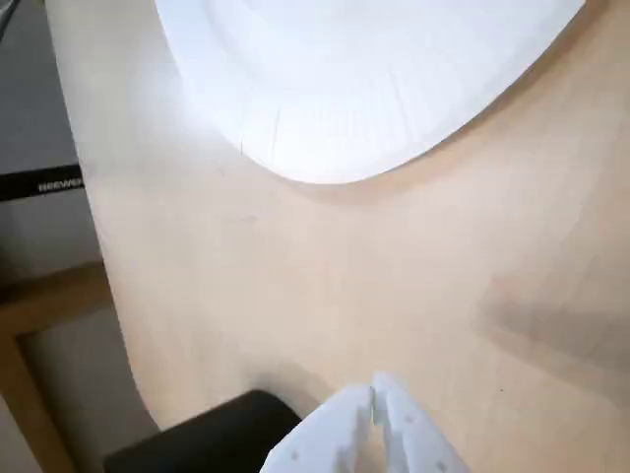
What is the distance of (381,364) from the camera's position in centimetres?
18.9

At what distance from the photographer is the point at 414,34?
0.458 feet

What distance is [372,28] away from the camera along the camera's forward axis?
0.147 meters
